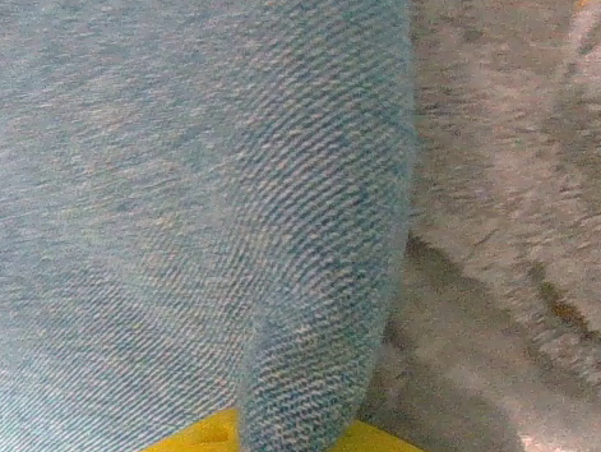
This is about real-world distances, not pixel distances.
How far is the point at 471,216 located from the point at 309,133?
4.1cm

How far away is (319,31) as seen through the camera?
3.53 inches

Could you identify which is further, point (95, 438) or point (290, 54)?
point (95, 438)

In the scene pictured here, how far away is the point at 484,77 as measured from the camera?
0.328ft

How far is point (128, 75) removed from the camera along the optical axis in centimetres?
12.0

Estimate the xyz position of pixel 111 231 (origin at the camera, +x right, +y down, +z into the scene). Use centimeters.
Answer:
(-4.8, 0.1, 12.4)

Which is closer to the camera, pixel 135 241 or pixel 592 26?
pixel 592 26

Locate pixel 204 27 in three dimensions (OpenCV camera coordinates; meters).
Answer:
(-0.021, -0.043, 0.108)

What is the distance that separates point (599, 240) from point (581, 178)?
0.040ft

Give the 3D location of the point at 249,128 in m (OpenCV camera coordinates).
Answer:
(-0.010, -0.019, 0.097)

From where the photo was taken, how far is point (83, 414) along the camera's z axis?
127mm

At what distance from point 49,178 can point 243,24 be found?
0.224ft

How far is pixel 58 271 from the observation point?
0.131m

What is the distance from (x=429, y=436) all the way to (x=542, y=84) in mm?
80

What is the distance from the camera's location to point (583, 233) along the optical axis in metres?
0.096

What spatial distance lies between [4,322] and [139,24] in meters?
0.091

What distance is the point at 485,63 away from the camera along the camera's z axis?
0.326 feet

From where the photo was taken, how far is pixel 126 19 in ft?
0.390

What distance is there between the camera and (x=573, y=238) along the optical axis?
9.7 cm

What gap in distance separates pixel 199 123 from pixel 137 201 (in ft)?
0.087
